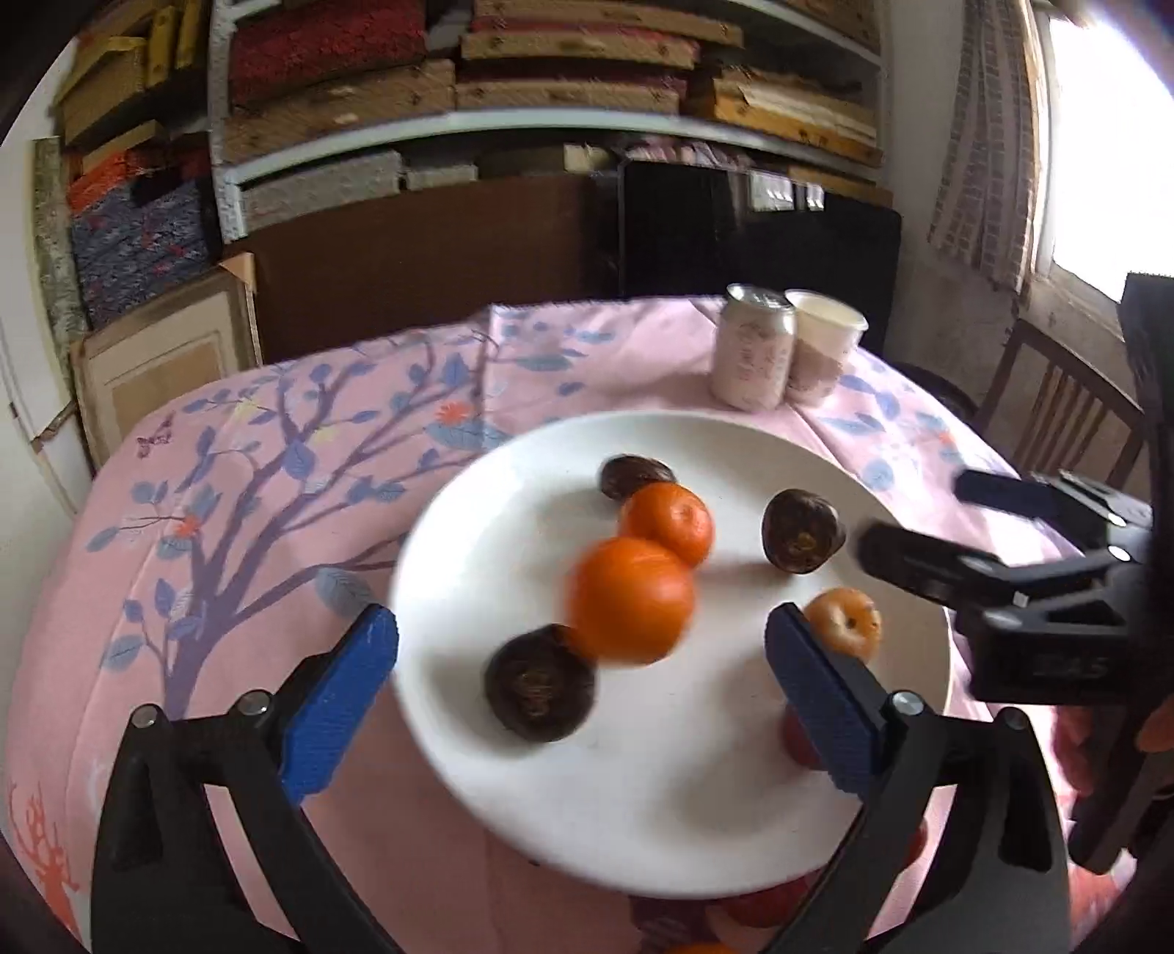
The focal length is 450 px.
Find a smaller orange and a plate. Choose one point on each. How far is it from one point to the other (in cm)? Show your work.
Smaller orange: pixel (668, 523), depth: about 19.2 cm
Plate: pixel (661, 823), depth: about 12.4 cm
Gap across the image: about 10.2 cm
Depth gap = 19.2 - 12.4 = 6.8 cm
Straight-line distance = sqrt(gap across the image^2 + depth gap^2) = sqrt(10.2^2 + 6.8^2) = 12.3 cm
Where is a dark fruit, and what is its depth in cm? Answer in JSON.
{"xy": [540, 683], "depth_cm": 14.9}
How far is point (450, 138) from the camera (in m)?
0.82
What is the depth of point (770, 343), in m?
0.30
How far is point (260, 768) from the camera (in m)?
0.05
